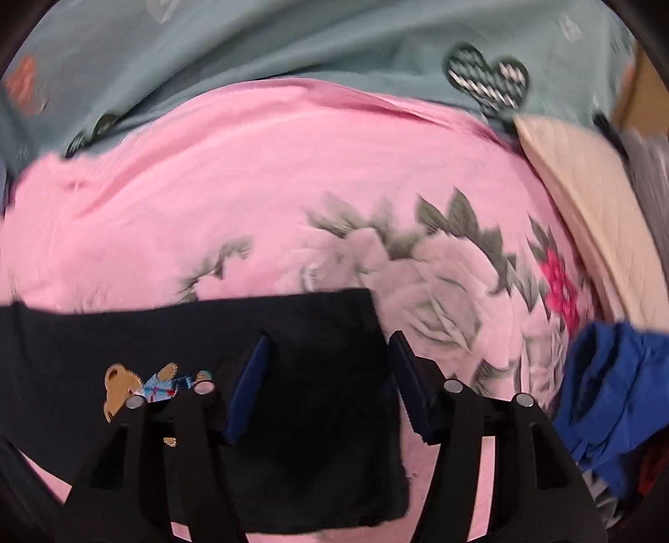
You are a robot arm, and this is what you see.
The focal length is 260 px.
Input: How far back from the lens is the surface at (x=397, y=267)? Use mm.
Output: 153
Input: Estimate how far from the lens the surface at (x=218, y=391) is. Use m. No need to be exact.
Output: 0.07
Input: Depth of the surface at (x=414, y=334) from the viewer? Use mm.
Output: 135
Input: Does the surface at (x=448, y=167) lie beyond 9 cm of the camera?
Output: yes
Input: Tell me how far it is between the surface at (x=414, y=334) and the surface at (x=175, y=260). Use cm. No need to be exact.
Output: 15
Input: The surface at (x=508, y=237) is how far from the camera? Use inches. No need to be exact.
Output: 7
